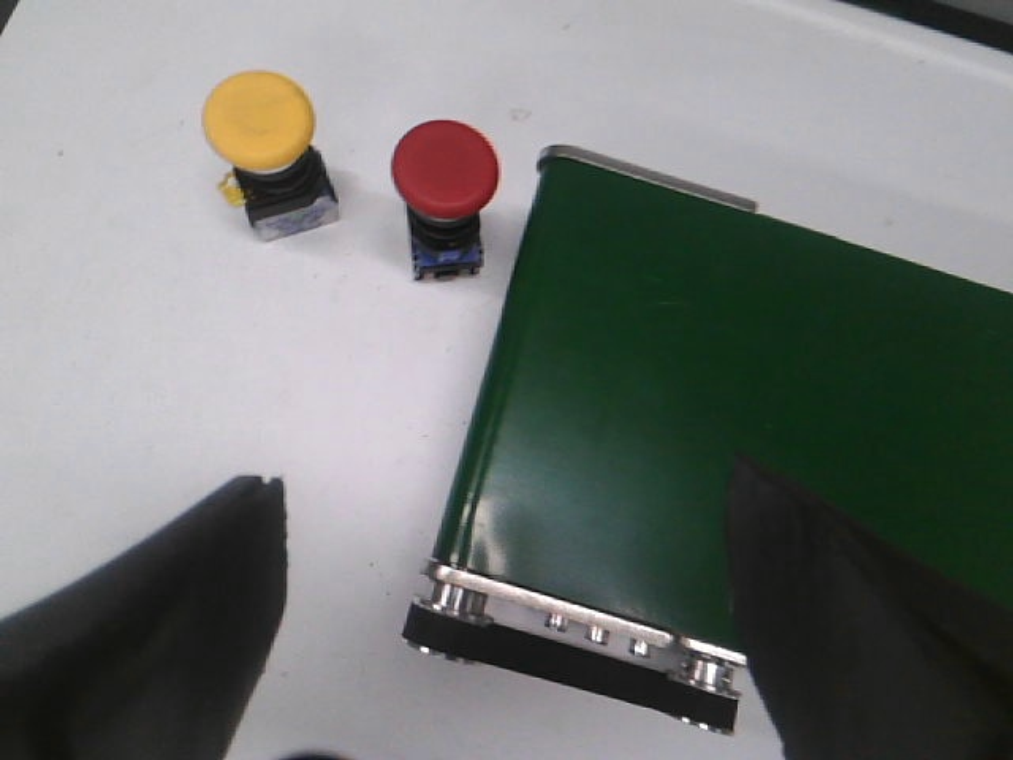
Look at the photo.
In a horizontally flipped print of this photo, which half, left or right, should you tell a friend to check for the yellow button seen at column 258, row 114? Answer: Right
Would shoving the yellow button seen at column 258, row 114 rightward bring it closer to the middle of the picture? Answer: Yes
